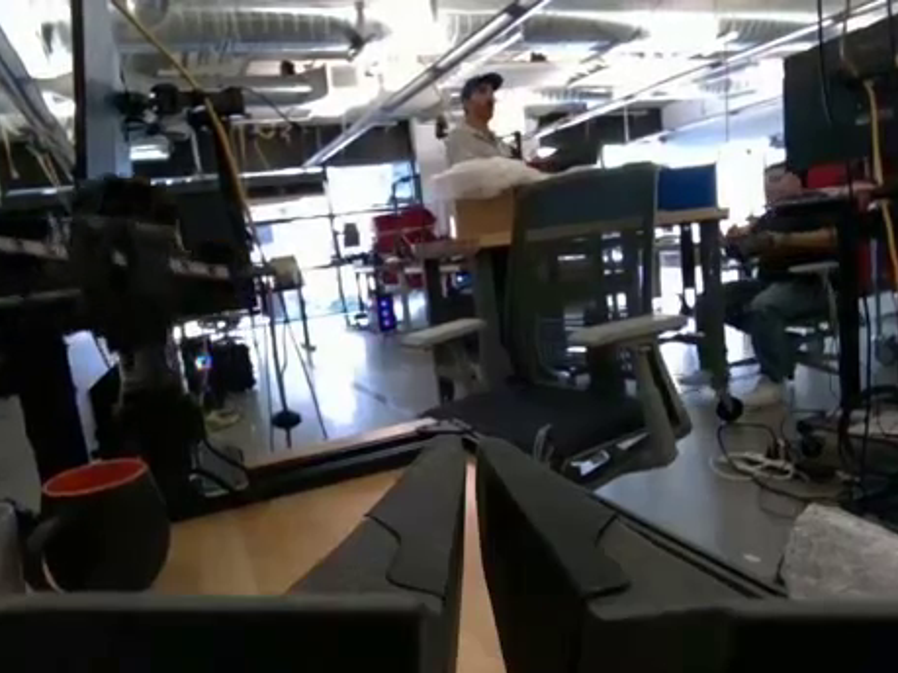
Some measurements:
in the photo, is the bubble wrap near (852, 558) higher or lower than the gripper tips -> lower
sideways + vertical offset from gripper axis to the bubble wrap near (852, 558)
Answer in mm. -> 157 mm to the right, 98 mm down
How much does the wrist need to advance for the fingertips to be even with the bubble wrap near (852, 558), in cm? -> 9.8 cm
